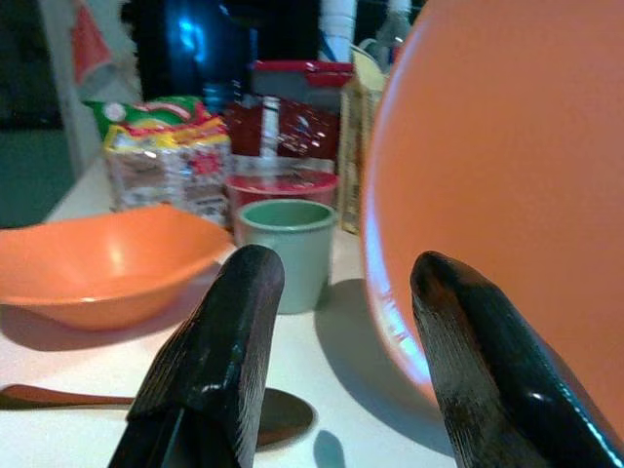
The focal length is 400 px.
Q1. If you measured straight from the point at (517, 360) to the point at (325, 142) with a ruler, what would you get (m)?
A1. 0.486

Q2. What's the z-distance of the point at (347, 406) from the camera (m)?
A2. 0.245

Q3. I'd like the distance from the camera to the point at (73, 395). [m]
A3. 0.247

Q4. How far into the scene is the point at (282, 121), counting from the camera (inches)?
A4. 20.2

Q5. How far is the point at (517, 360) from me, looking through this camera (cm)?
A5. 6.1

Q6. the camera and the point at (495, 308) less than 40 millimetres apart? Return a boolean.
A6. false

